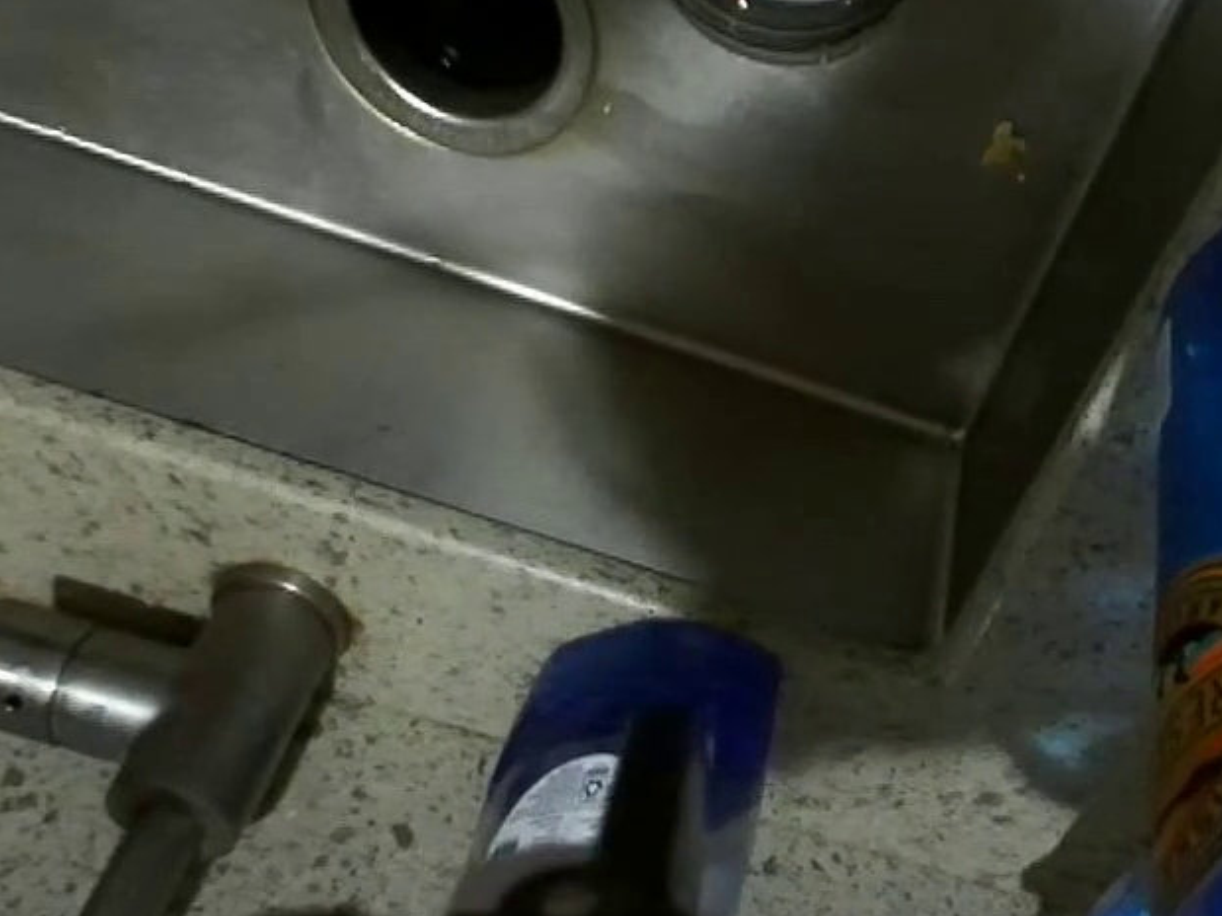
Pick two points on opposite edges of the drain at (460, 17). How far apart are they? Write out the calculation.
True size ~ 11.3 cm
Opposite edges: (314, 17), (589, 17)
Apparent size = 589 - 314 = 275 px
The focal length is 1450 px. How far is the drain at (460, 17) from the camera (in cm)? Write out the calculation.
Depth = focal length * true size / apparent size = 1450 * 11.3 / 275 = 59.6 cm
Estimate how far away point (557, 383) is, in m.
0.63
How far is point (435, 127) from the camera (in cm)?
60.5
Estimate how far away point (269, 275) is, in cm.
61.9
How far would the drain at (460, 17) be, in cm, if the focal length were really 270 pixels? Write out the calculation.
Depth = focal length * true size / apparent size = 270 * 11.3 / 275 = 11.1 cm
